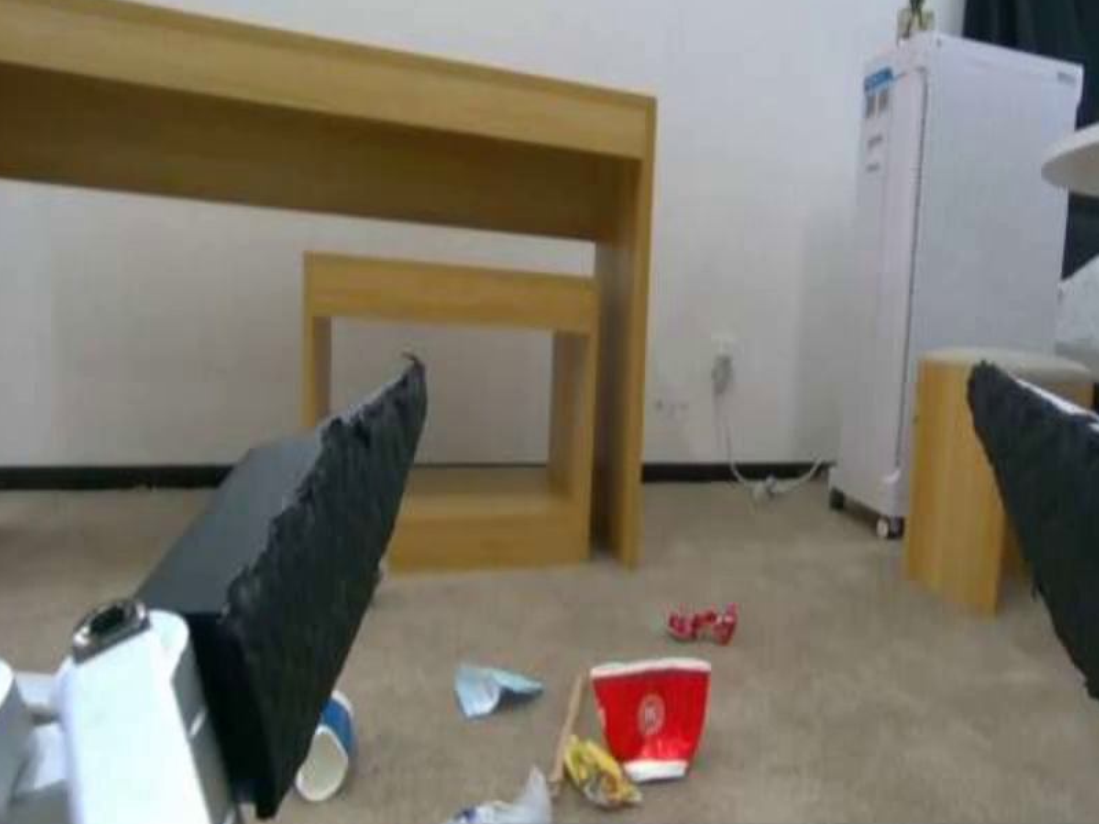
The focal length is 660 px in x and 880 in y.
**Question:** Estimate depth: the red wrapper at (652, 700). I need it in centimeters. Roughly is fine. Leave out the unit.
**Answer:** 86

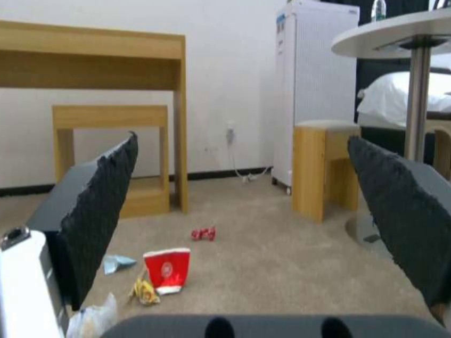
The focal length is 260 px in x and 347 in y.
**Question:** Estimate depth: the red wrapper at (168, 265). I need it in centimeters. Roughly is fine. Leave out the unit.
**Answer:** 89

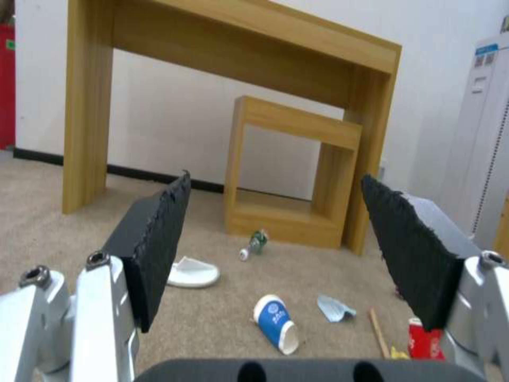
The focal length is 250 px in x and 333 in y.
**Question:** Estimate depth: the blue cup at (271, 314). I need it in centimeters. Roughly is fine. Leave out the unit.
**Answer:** 66

